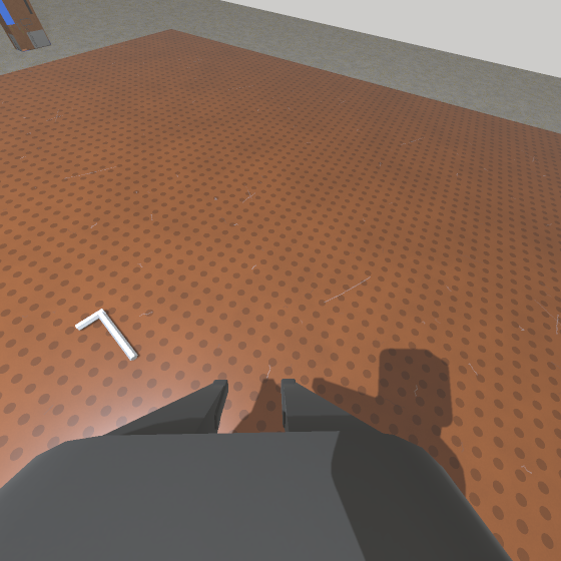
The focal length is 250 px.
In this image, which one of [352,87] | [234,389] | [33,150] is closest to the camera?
[234,389]

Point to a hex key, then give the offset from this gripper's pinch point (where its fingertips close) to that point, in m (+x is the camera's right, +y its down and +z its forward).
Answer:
(111, 330), offset (-0.117, -0.016, 0.065)

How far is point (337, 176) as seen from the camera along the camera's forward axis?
341 millimetres

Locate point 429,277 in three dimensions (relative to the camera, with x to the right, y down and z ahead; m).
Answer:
(0.149, -0.003, 0.254)

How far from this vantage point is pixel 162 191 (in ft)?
0.975

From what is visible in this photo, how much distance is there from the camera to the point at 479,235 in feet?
0.968

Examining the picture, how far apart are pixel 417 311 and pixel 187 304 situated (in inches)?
8.06

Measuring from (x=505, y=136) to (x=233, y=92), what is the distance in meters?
0.493

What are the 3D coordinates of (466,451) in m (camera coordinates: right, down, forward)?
(0.125, 0.115, 0.171)

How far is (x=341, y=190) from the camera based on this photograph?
0.324m

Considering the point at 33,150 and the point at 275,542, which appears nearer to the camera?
the point at 275,542

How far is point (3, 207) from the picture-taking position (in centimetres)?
26.4

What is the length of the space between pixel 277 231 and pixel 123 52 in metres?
0.607

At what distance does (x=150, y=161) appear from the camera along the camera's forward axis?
32.9 cm

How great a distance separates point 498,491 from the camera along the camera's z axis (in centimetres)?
16.0

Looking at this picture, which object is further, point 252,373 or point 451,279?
point 451,279

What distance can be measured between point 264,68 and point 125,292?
0.583 meters

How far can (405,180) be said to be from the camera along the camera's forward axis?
34.7cm
